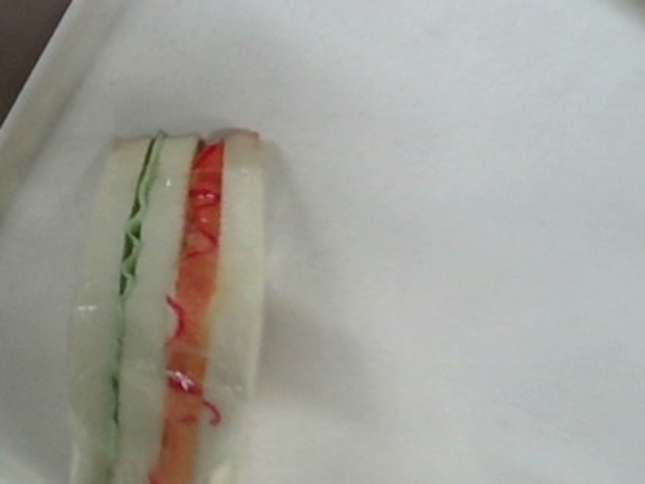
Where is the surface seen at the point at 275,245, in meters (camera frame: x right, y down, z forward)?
(-0.016, 0.001, 0.239)

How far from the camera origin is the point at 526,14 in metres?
0.224

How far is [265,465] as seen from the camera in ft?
0.850

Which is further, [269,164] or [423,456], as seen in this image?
[423,456]

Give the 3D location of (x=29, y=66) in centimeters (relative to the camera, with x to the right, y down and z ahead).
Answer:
(-9.2, -5.5, 22.6)

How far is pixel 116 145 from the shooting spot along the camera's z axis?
8.99 inches

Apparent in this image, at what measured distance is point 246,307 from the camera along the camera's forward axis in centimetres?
19.6

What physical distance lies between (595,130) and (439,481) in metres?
0.126

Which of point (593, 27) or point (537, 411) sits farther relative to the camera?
point (537, 411)

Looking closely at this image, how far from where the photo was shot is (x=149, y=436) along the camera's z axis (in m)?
0.176

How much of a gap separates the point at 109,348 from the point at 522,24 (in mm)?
150

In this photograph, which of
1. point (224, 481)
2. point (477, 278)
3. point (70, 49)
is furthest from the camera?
point (477, 278)

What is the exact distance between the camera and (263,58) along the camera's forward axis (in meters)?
0.225

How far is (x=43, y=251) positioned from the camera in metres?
0.238

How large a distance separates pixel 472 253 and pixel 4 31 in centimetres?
16.2

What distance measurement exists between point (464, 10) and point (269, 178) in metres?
0.076

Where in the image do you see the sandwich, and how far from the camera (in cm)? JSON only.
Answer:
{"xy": [170, 388], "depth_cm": 18.1}

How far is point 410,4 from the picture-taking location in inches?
8.75

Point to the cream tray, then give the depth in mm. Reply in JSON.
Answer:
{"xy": [501, 234], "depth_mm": 241}
